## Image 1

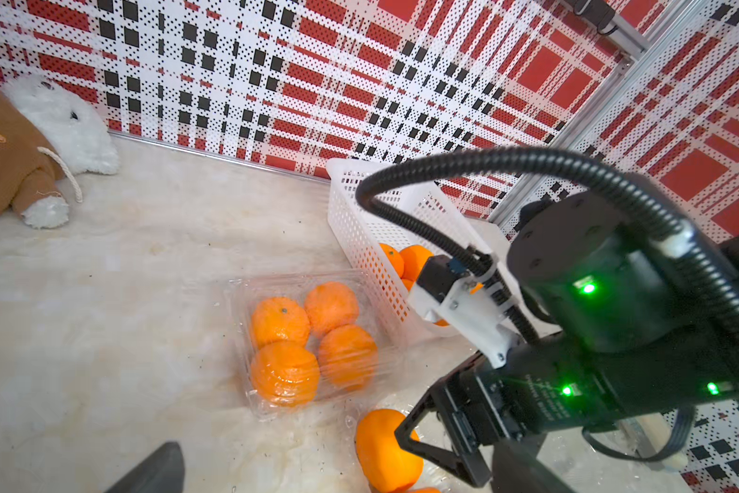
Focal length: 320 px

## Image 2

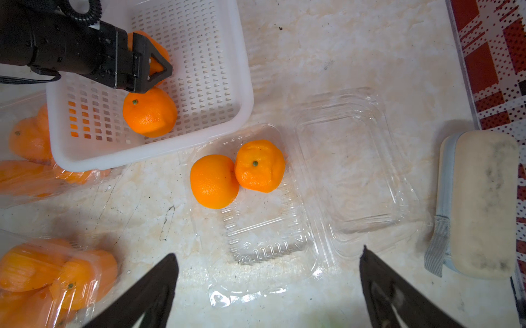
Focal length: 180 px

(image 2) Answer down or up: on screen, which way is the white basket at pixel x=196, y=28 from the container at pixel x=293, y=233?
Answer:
up
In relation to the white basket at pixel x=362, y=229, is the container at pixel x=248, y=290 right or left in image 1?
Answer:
left
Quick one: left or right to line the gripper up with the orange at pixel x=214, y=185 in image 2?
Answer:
left
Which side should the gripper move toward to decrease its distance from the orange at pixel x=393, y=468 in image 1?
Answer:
right
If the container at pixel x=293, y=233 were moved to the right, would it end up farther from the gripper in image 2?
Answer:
yes
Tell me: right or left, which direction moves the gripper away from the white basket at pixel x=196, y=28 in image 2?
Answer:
right
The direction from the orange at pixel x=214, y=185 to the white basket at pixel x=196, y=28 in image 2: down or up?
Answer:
up
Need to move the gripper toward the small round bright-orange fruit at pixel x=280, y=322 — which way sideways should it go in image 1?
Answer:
left
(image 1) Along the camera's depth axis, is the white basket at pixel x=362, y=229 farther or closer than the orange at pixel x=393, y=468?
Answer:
farther
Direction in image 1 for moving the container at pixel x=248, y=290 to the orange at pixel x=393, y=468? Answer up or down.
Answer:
down
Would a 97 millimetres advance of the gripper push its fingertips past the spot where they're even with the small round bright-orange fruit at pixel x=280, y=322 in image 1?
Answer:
no
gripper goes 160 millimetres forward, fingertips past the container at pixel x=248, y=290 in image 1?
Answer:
no
